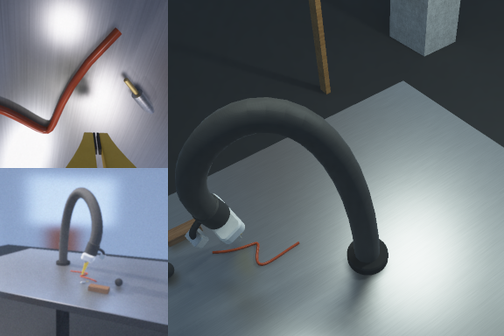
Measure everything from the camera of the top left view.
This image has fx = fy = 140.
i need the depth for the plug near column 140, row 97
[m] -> approximately 0.116 m
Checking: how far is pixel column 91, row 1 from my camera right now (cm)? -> approximately 9.0 cm
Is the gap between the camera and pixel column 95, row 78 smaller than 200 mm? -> yep
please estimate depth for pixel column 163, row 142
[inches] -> approximately 6.3 in
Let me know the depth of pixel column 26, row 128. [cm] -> approximately 13.4 cm
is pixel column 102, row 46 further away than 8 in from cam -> nope
